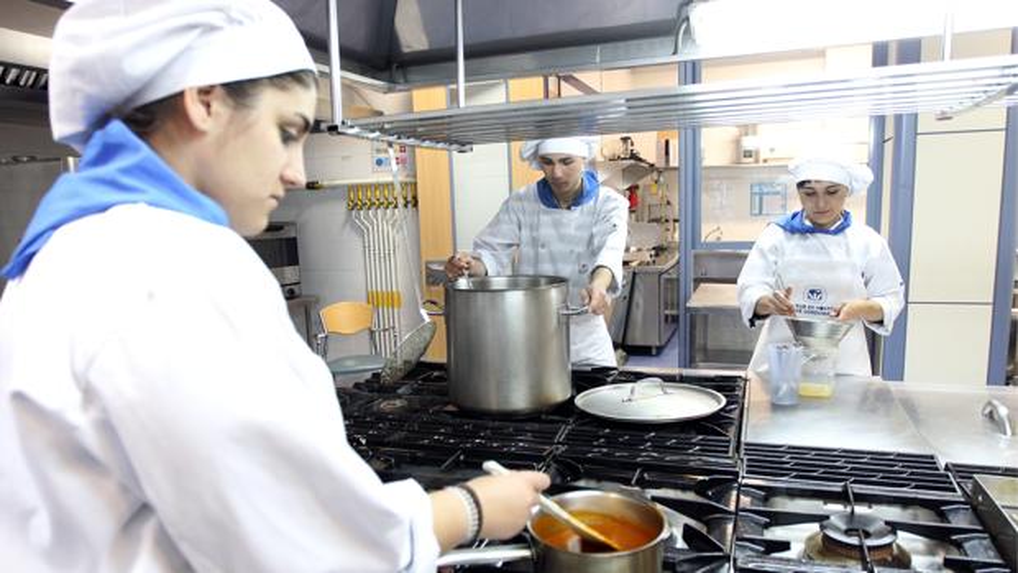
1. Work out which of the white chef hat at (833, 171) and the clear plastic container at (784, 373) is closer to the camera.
The clear plastic container.
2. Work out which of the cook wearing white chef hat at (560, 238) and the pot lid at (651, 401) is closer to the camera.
The pot lid.
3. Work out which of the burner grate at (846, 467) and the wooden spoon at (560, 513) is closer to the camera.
The wooden spoon.
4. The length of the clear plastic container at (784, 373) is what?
About 162 mm.
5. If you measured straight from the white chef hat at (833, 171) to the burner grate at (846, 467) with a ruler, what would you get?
About 1571 mm.
